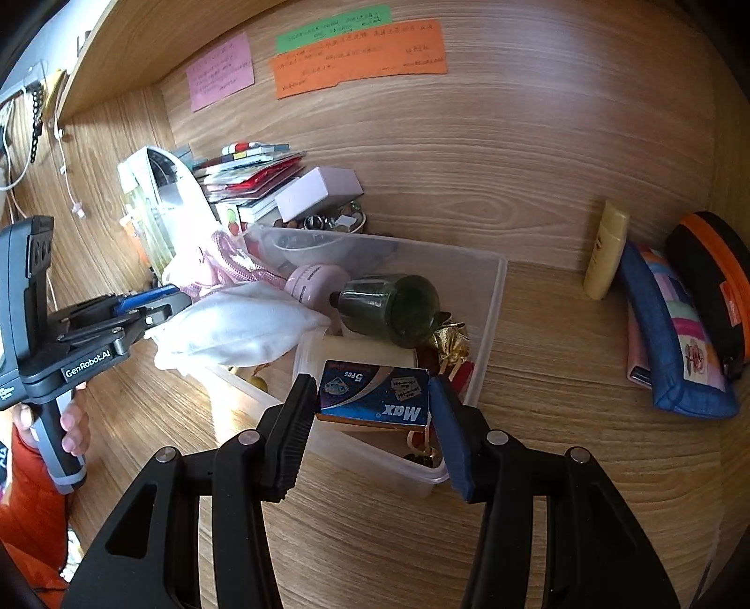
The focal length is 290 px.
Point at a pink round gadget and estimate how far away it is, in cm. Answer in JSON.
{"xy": [311, 283], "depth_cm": 21.4}
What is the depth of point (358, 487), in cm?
15.7
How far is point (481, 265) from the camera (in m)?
0.20
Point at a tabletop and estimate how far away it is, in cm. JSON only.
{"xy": [589, 418], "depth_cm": 15.7}
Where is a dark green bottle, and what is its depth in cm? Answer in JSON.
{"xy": [393, 308], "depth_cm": 15.0}
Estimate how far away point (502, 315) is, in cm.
25.0
